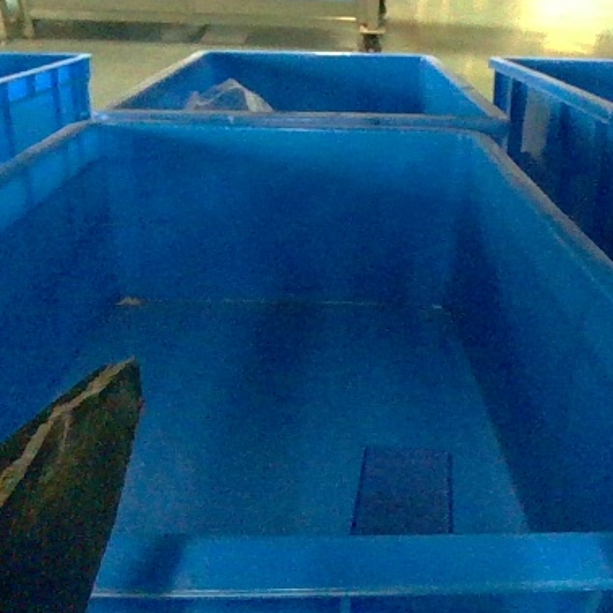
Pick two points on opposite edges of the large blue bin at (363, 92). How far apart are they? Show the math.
Physical size ≈ 35.8 cm
Edge pixels: (154, 78), (487, 101)
Apparent size = sqrt((487 - 154)^2 + (101 - 78)^2) = 334 px
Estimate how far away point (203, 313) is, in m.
0.543
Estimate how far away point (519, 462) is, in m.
0.358
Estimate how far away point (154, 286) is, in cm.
55.8
